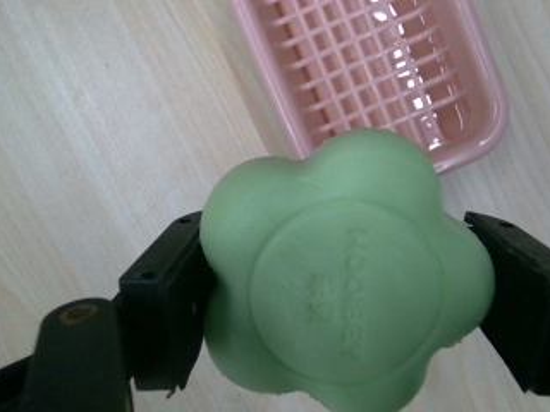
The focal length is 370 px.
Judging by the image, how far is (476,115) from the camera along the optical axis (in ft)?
0.468

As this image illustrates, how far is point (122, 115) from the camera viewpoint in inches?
7.22

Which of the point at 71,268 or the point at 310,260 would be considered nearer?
the point at 310,260

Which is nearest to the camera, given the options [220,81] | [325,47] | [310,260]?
[310,260]

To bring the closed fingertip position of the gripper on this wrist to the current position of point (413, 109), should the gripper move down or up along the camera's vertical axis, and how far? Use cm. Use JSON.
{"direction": "up", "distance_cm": 4.9}

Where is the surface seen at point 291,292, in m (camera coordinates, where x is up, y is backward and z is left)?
(-0.014, -0.061, -0.003)

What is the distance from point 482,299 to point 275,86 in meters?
0.109

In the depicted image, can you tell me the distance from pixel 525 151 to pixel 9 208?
0.250 m

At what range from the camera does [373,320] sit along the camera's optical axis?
60mm

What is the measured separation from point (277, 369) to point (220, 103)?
0.455 ft

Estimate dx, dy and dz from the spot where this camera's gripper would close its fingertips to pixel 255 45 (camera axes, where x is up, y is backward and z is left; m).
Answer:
(0.069, -0.033, 0.024)

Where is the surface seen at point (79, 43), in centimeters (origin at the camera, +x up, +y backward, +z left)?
(7.7, -18.3, 9.2)

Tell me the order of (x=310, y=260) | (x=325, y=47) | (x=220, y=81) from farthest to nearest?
1. (x=220, y=81)
2. (x=325, y=47)
3. (x=310, y=260)

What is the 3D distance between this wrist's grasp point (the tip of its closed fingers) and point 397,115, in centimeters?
7.5

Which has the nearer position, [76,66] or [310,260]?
[310,260]

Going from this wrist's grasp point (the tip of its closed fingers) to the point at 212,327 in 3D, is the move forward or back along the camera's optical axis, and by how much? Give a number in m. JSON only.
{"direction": "back", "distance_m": 0.037}

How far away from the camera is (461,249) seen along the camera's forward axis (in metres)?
0.064

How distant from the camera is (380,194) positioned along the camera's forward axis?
0.194ft

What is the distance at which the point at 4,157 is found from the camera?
189 mm

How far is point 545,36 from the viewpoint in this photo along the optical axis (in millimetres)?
163

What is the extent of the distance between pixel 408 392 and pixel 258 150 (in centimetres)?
13.3

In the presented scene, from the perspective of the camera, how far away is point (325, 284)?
60 millimetres

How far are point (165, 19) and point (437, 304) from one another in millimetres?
176

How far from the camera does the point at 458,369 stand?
0.589 feet

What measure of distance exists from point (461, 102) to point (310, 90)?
0.210 feet

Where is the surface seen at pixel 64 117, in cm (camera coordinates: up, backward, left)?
(4.2, -18.6, 10.0)
